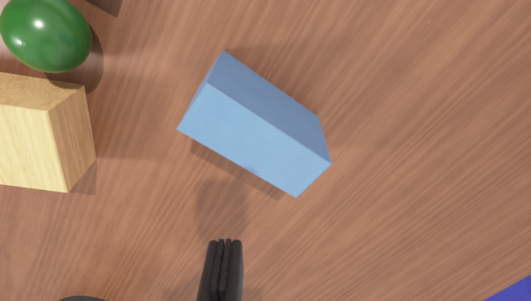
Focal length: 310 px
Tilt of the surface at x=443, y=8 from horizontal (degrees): 0 degrees
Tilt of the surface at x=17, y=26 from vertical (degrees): 67 degrees
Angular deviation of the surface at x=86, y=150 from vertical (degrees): 0 degrees
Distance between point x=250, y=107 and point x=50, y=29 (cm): 11 cm
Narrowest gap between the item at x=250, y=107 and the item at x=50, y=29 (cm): 6 cm
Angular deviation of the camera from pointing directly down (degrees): 33 degrees
